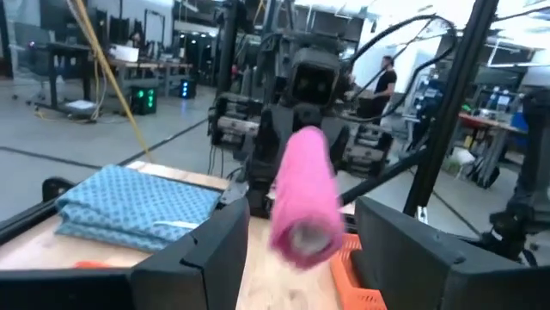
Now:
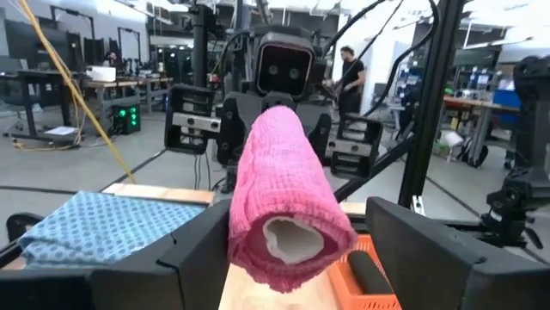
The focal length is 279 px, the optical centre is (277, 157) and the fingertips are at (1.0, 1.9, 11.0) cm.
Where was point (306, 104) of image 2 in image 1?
[330, 117]
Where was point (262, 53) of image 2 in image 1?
[296, 69]
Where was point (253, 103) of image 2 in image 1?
[286, 114]
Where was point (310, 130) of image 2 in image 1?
[332, 142]
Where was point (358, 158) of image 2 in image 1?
[371, 161]
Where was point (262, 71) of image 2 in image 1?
[295, 85]
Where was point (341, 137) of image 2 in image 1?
[357, 143]
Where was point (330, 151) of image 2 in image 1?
[346, 155]
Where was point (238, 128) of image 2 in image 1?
[272, 135]
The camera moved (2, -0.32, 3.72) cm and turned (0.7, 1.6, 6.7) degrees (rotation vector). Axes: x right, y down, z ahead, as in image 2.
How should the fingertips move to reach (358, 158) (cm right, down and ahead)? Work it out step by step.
Same point in image 1: (371, 161)
Lens distortion: small
Without the rotation = (371, 161) rotated by (-0.7, -1.6, -6.7) degrees = (362, 154)
Parallax in x = 362 - 358 = 4 px, too small to triangulate
Estimated depth: about 25.9 cm
Right of the camera = (x - centre x) * depth / focal length = (358 - 277) * 25.9 / 279 = 7.5 cm
Down from the camera = (y - centre y) * depth / focal length = (158 - 157) * 25.9 / 279 = 0.1 cm
Offset = (right, down, depth) - fingertips = (7.5, 0.1, 25.9) - (1.0, 1.9, 11.0) = (6.5, -1.8, 14.9) cm
Between the fingers? no
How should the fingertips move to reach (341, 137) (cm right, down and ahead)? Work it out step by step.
Same point in image 1: (357, 143)
Lens distortion: small, but there's too little parallax to triangulate reliably
Estimated depth: about 25.7 cm
Right of the camera = (x - centre x) * depth / focal length = (341 - 277) * 25.7 / 279 = 5.9 cm
Down from the camera = (y - centre y) * depth / focal length = (137 - 157) * 25.7 / 279 = -1.8 cm
Offset = (right, down, depth) - fingertips = (5.9, -1.8, 25.7) - (1.0, 1.9, 11.0) = (4.9, -3.7, 14.7) cm
Between the fingers? no
